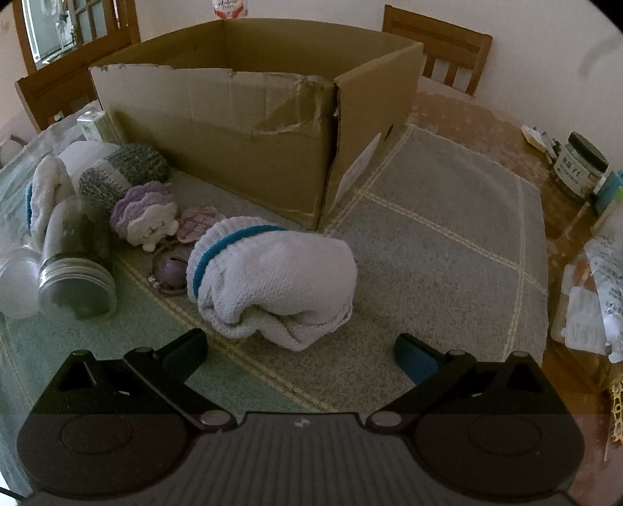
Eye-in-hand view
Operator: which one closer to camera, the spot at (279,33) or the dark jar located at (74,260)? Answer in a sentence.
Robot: The dark jar located at (74,260) is closest.
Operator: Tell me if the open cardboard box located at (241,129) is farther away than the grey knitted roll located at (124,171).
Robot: No
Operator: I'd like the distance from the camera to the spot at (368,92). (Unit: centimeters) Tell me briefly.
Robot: About 14.1 centimetres from the camera.
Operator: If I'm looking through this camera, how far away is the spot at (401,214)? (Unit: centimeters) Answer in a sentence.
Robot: The spot at (401,214) sits about 20.8 centimetres away.
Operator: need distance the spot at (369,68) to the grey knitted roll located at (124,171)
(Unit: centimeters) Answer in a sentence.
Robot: The distance is about 18.6 centimetres.
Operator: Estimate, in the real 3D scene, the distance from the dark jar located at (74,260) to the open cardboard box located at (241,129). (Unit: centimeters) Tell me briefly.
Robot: Estimated: 12.0 centimetres.
